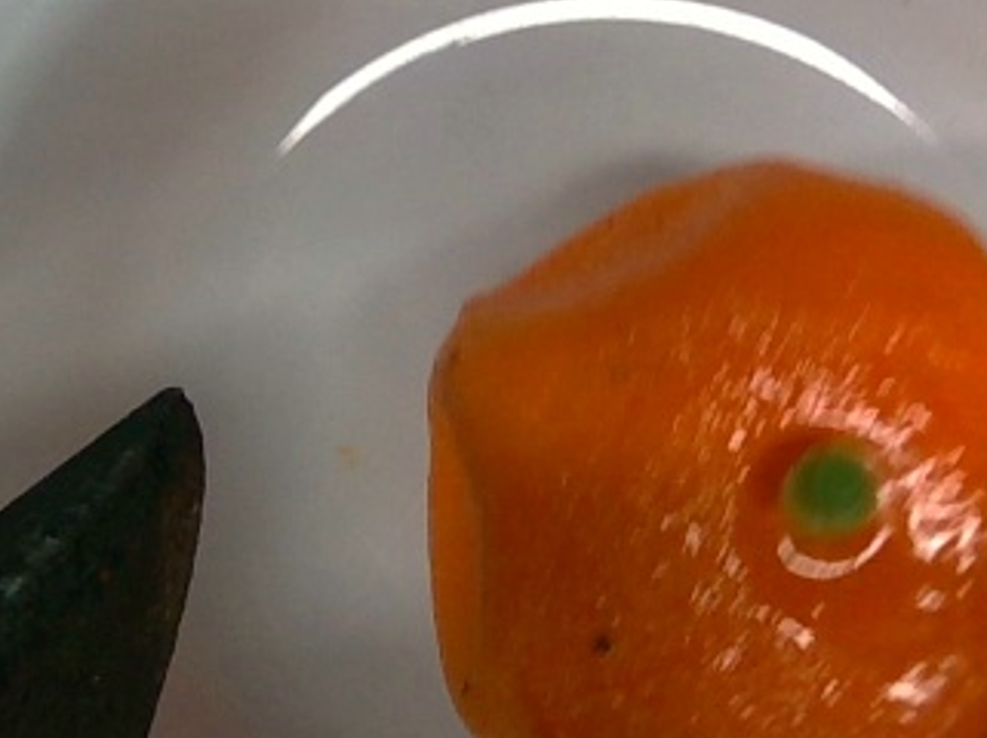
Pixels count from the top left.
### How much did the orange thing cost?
I can't tell its price from the photo.

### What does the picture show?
A shiny orange object with a round green spot sits on a pale, glossy surface, with a dark pointed tip at the left.

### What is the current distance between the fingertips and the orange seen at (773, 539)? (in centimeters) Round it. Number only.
1

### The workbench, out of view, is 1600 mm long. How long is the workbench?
The workbench is 1600 mm long.

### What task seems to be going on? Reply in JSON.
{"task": "reaching for or placing an orange object"}

